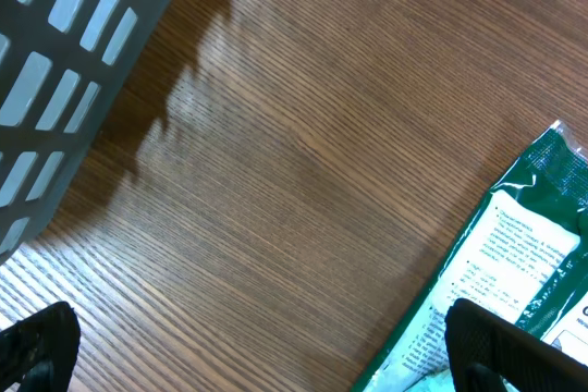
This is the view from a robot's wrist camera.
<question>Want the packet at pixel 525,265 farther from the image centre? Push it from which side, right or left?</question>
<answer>left</answer>
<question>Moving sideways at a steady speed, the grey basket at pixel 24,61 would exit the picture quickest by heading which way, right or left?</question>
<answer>left</answer>
